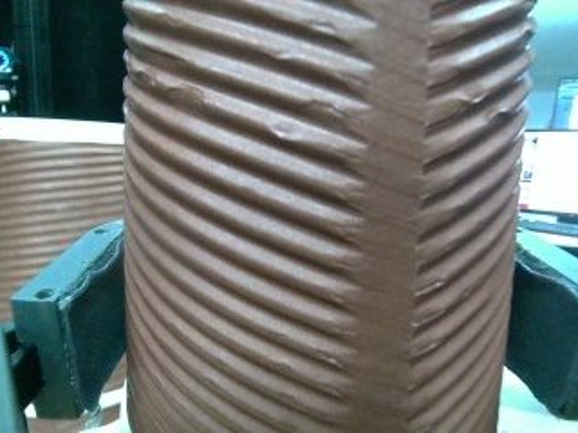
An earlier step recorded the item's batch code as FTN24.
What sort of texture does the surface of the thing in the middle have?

It has raised slanting ridges that meet a smooth vertical strip.

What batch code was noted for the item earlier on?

The batch code noted was FTN24.

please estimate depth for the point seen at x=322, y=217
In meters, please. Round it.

Approximately 0.04 m

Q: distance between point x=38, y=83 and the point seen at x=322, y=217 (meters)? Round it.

Approximately 1.44 m

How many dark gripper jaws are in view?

There are two dark gripper jaws.

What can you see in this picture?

A brown, ridged, rounded object fills the middle of the view between two dark gripper jaws, with a similar brown ridged surface and part of a screen in the background.

